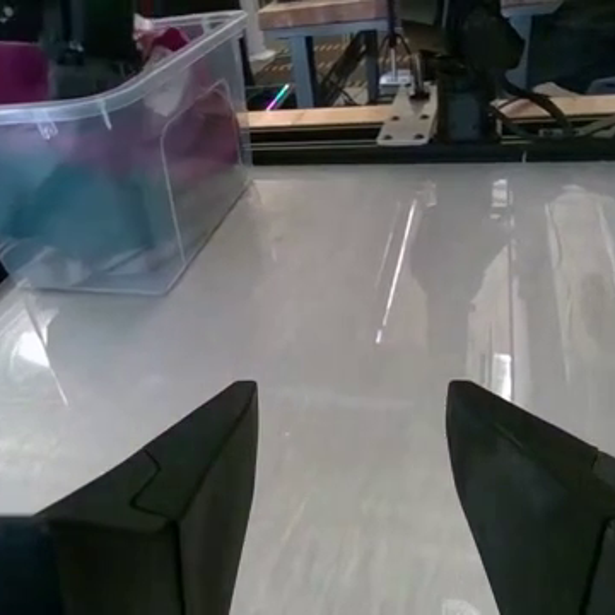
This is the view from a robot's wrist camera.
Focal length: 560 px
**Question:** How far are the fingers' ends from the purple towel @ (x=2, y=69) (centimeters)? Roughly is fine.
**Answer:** 39 centimeters

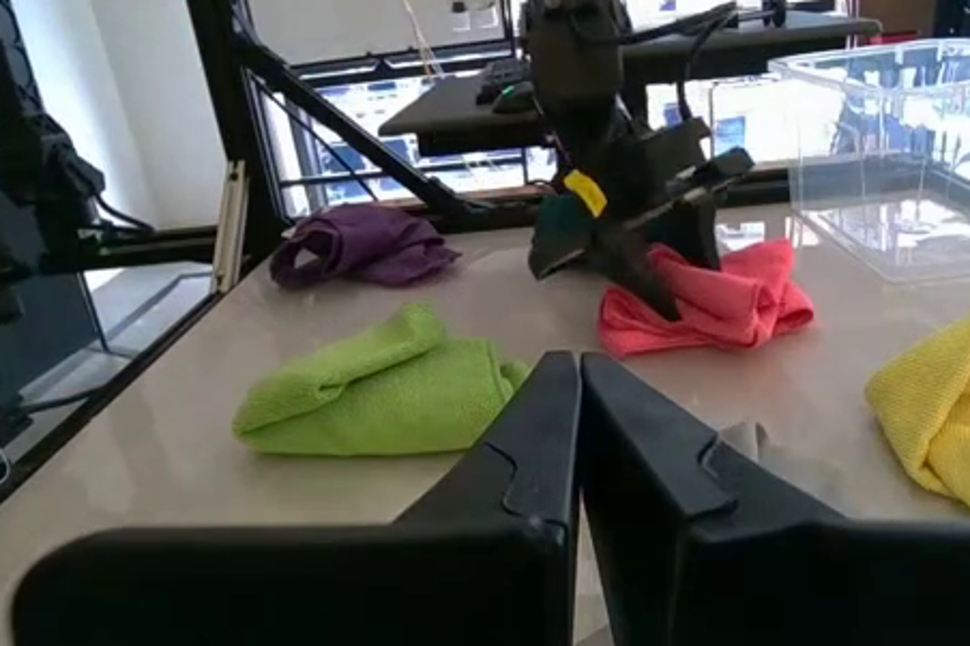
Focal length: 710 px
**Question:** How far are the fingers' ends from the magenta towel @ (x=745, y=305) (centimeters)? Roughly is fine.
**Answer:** 36 centimeters

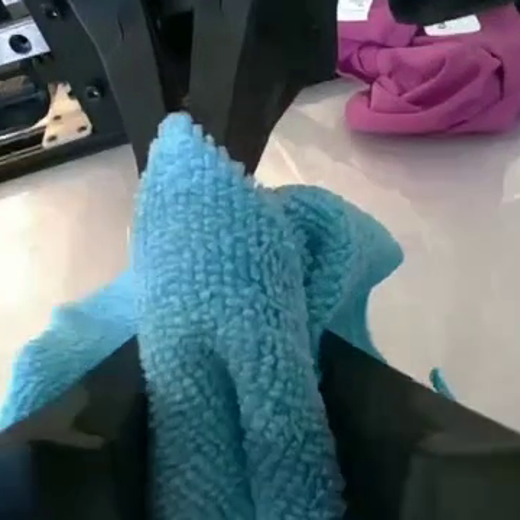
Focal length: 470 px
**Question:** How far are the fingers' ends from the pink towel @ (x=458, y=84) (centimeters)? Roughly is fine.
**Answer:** 26 centimeters

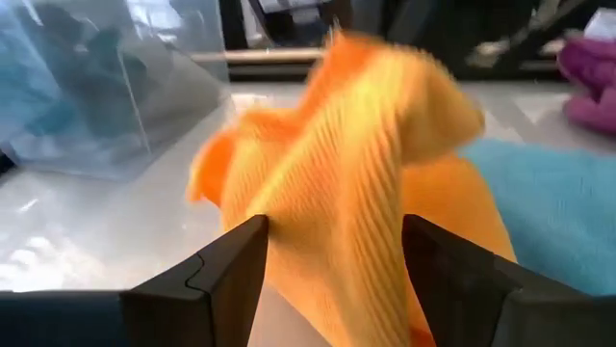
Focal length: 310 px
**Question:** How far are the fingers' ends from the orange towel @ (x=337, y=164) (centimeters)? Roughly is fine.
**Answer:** 3 centimeters

